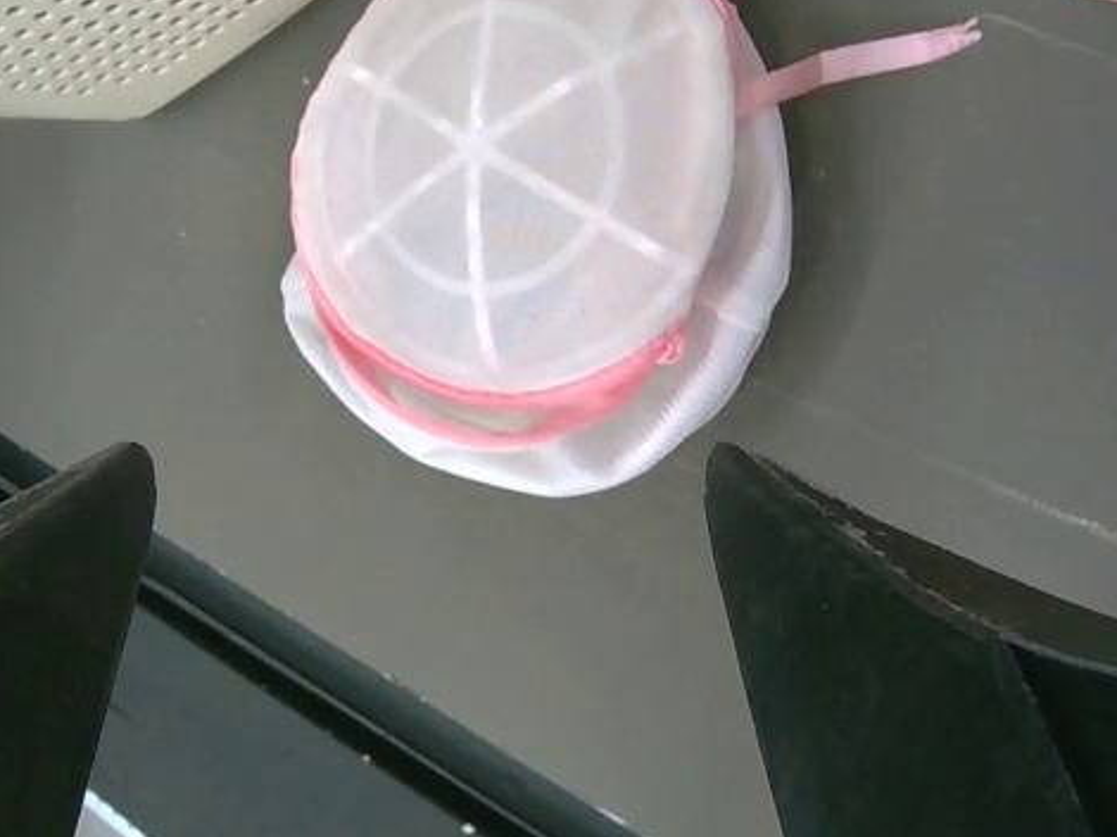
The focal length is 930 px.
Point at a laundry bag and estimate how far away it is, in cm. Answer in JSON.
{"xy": [533, 281], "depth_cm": 28.1}
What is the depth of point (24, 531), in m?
0.102
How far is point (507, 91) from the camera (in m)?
0.282
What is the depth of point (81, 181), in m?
0.442
